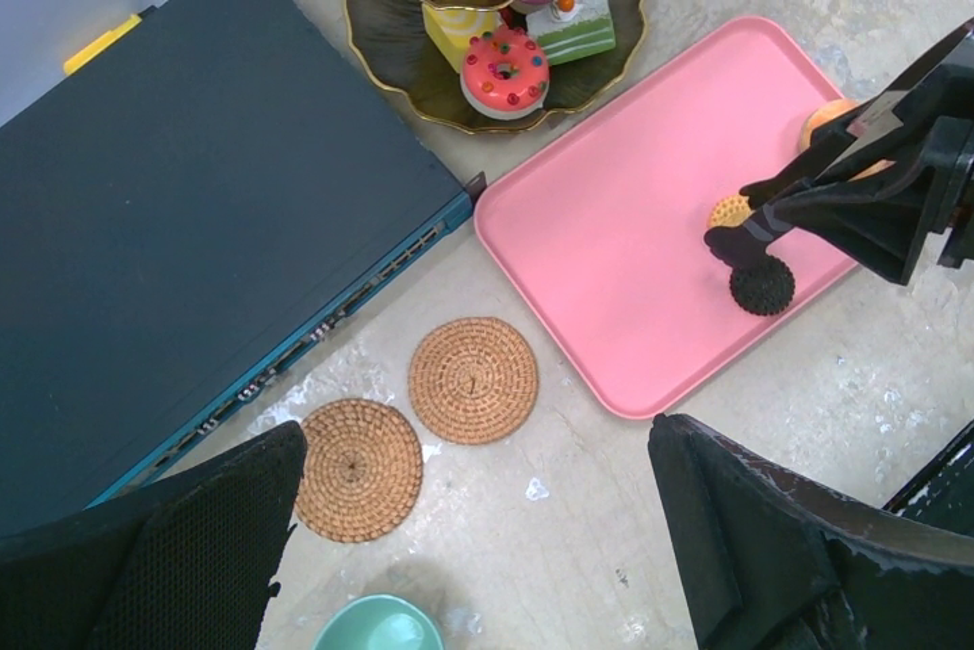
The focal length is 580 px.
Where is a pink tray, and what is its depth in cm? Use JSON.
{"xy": [590, 220], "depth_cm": 46.5}
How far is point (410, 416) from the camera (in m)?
0.449
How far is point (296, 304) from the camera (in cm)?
42.3
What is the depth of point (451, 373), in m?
0.448
